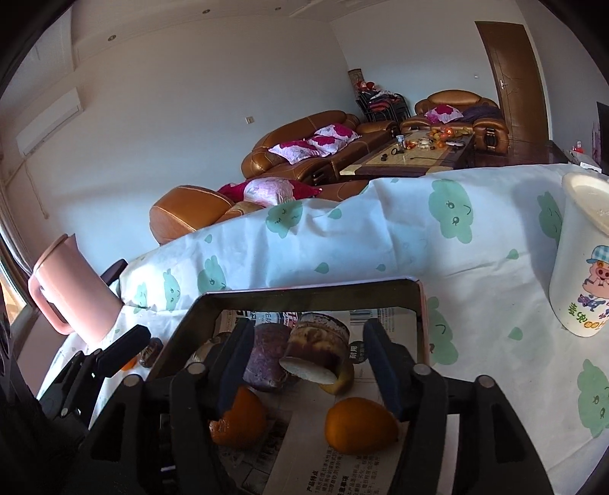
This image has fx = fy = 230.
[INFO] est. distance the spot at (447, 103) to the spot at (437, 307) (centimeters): 382.1
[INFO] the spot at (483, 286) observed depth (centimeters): 15.5
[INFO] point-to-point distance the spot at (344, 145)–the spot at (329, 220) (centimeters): 263.0
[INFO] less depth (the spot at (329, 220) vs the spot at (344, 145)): spot at (329, 220)
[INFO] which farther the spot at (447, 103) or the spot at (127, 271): spot at (447, 103)
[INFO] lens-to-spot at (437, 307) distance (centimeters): 16.3
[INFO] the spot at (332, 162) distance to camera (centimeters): 211.5
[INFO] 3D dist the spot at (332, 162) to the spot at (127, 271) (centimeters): 209.9
